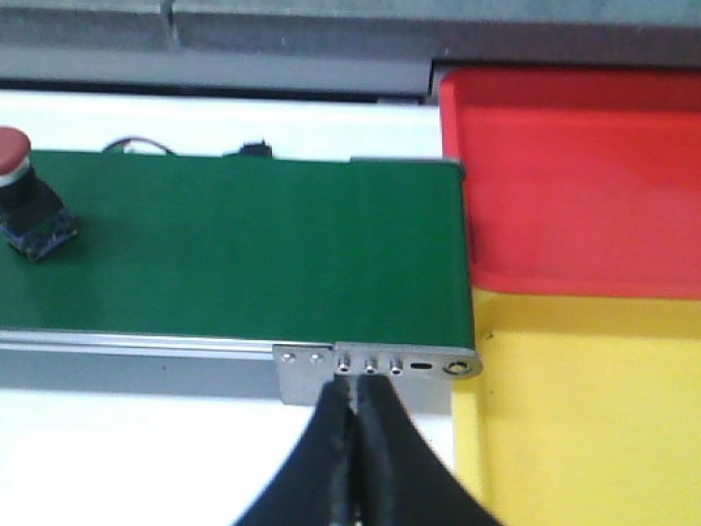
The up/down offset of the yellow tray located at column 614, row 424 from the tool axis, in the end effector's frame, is 16 centimetres down.
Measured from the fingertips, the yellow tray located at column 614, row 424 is 32 centimetres away.
